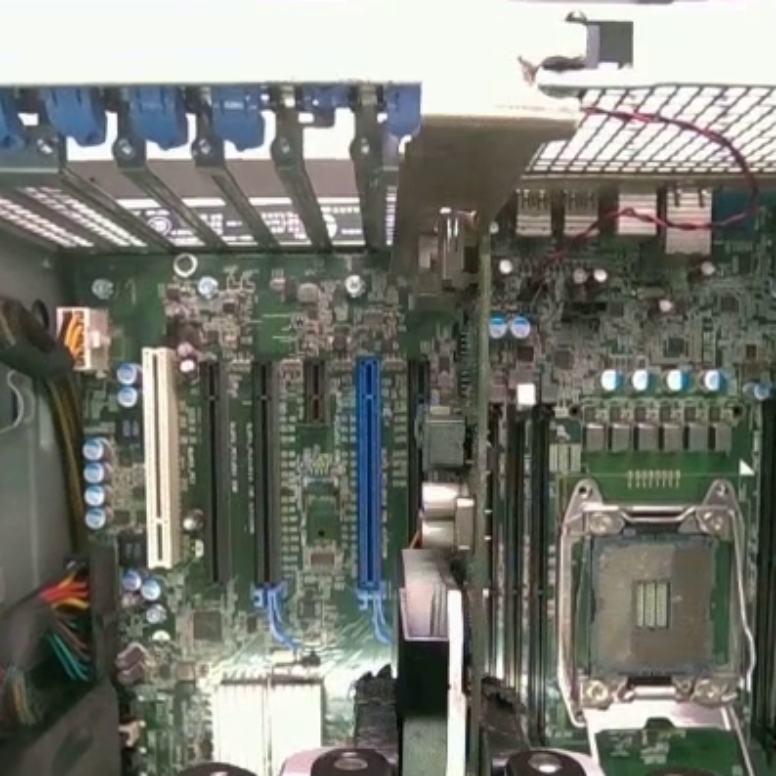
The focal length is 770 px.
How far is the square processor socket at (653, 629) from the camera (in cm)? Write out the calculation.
Actual span: about 8.6 cm
Endpoints: (653, 505), (653, 716)
Span in the image = 716 - 505 = 211 px
Distance = focal length * actual span / span in the image = 770 * 8.6 / 211 = 31.4 cm
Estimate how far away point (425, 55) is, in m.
0.15
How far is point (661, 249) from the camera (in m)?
0.28
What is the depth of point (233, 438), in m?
0.31
